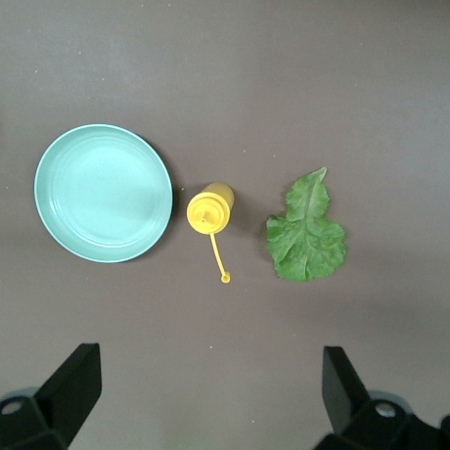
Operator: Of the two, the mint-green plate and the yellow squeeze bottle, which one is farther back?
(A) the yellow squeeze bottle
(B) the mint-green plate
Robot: (B)
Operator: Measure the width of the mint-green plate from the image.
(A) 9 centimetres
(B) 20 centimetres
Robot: (B)
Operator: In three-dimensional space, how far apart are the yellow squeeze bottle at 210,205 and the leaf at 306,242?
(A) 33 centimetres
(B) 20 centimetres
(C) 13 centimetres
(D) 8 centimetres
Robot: (B)
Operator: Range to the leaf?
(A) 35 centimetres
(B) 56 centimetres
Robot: (B)
